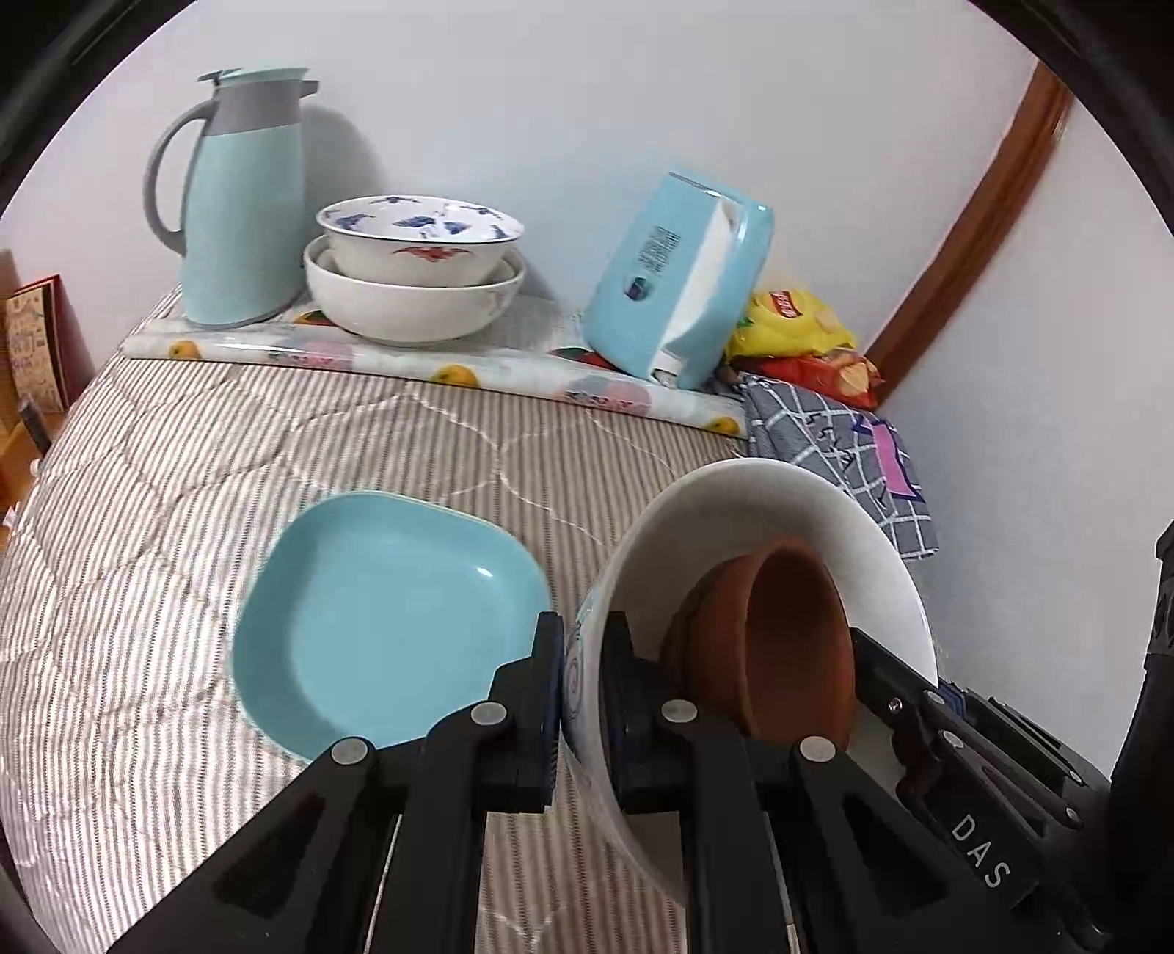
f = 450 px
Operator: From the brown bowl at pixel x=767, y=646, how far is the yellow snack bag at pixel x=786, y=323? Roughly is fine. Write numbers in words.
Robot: Four hundred fifty-four millimetres.
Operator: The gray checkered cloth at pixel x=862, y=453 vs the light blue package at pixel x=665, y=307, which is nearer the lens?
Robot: The light blue package.
